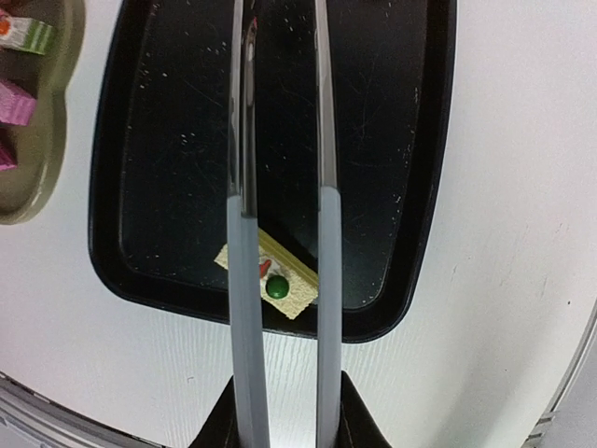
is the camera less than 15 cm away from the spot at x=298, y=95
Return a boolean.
false

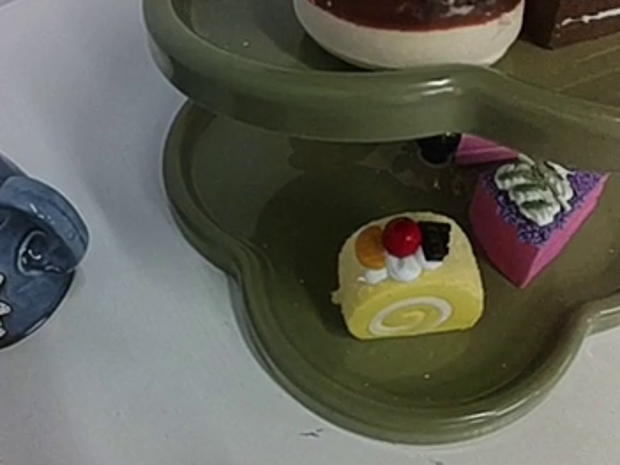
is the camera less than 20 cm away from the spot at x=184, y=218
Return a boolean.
false

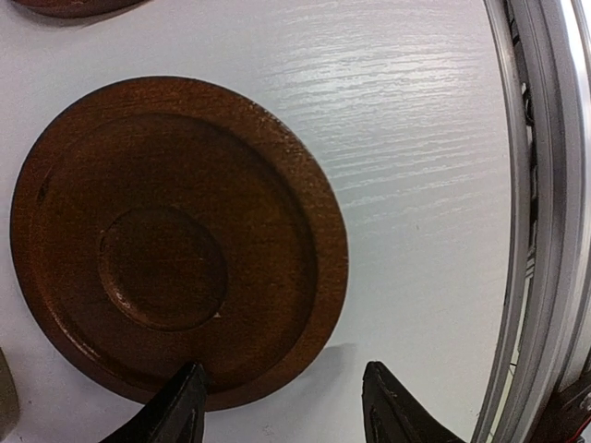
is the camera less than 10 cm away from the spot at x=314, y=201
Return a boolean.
true

